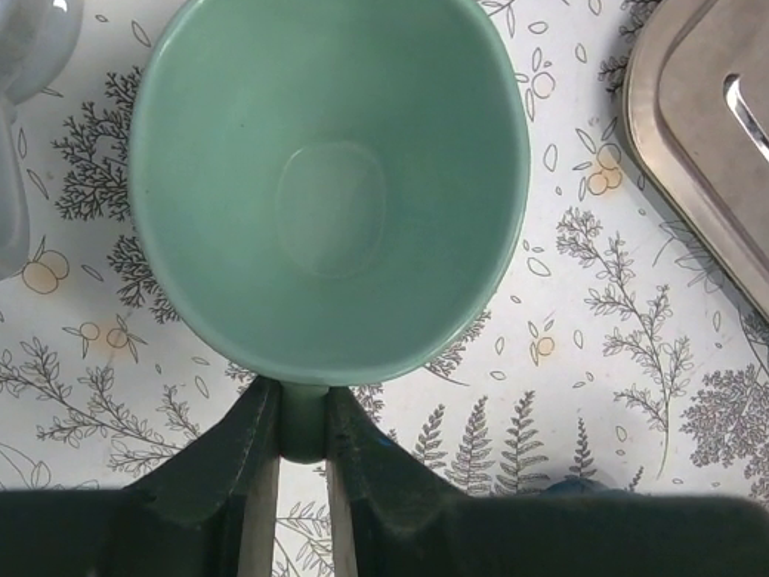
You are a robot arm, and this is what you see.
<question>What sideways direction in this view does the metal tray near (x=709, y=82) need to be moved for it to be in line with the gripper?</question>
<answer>left</answer>
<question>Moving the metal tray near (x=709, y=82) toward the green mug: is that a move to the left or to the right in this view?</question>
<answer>left</answer>
